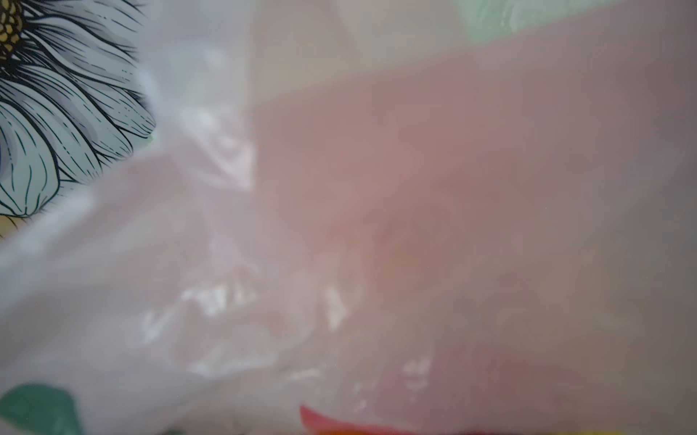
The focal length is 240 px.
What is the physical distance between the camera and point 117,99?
28.6 centimetres

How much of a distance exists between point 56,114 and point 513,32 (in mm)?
424

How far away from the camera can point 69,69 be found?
0.811 ft

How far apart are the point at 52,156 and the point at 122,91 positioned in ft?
0.322

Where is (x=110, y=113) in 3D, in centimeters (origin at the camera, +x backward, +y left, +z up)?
(-28.8, 27.1, 13.0)

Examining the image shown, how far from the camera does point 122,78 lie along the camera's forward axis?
281 mm

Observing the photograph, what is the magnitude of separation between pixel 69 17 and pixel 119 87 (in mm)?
61

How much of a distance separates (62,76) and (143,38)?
0.087 m

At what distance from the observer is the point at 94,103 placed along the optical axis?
0.896ft

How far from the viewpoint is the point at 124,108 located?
0.967ft

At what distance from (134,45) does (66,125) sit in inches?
4.33

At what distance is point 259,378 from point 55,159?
33.1 cm

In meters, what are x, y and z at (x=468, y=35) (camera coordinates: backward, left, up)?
(-0.179, -0.093, 0.133)

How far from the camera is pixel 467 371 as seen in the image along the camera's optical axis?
0.126 meters

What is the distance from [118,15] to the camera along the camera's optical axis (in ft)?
0.837

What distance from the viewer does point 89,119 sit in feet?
0.906

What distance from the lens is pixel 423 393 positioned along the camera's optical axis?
0.132 metres

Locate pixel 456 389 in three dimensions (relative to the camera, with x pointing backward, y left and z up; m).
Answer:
(-0.072, -0.034, -0.044)
